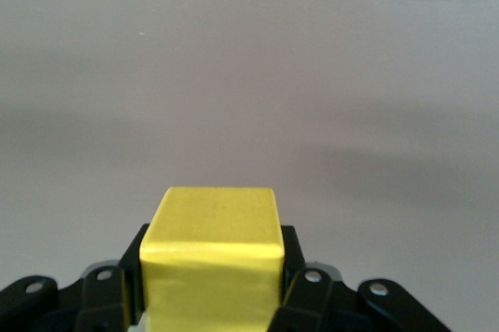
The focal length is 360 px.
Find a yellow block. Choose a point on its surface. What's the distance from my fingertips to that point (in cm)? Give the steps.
Where the fingertips would meet: at (220, 245), depth ~ 16.4 cm
Yellow block: at (211, 251), depth ~ 13.2 cm
Ahead = object depth - fingertip depth = 13.2 - 16.4 = -3.2 cm
Right of the fingertips ~ -0.1 cm
Down from the fingertips ~ -0.9 cm
Distance = sqrt(ahead**2 + right**2 + down**2) = sqrt((-3.2)**2 + (-0.1)**2 + (-0.9)**2) = 3.3 cm
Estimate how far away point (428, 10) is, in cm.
39.6
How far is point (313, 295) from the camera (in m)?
0.105
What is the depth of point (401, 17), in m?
0.399
